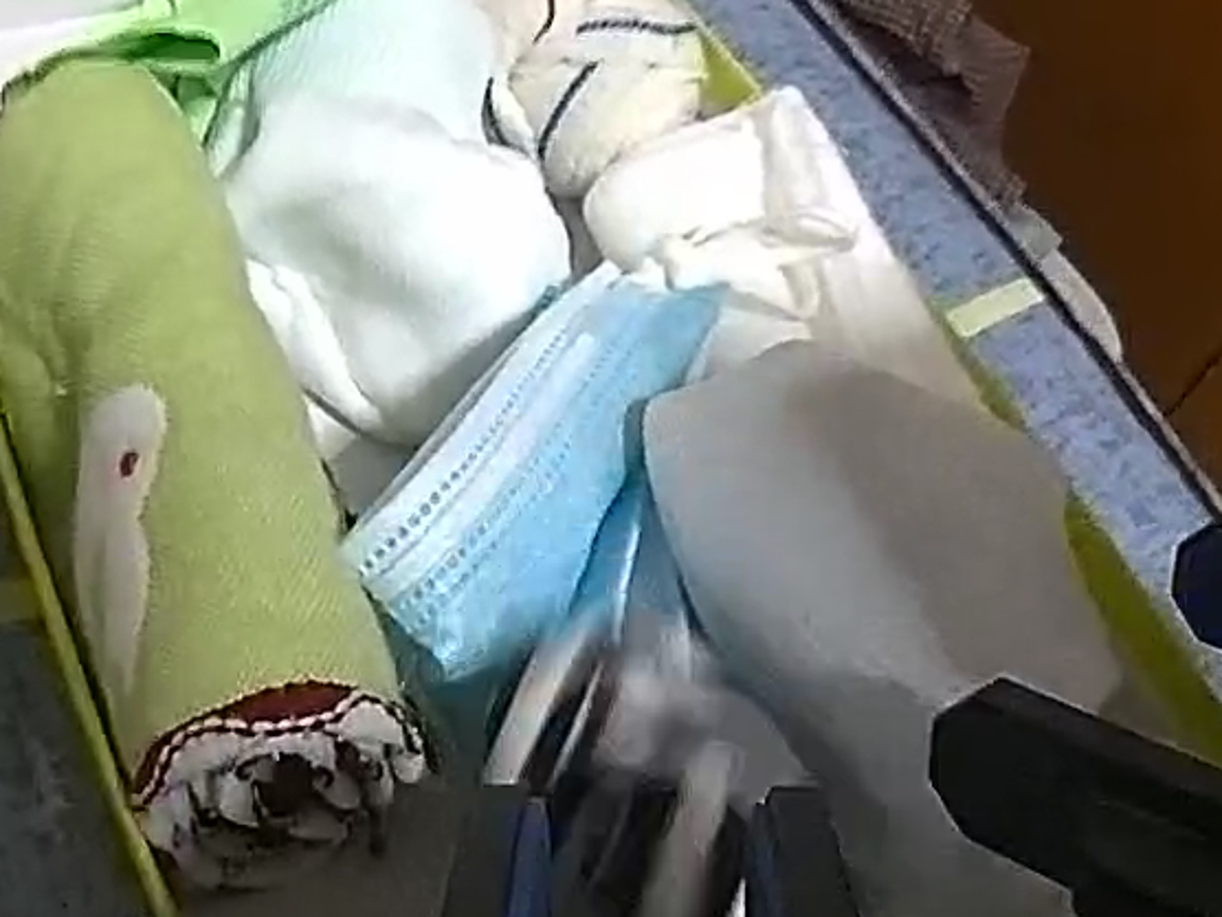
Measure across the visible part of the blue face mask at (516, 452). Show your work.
Real size ~ 2.5 cm
Edge pixels: (460, 406), (603, 524)
Size in pixels = sqrt((603 - 460)**2 + (524 - 406)**2) = 185 px
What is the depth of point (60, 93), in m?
0.175
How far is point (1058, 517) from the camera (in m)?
0.184
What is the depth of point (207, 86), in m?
0.189
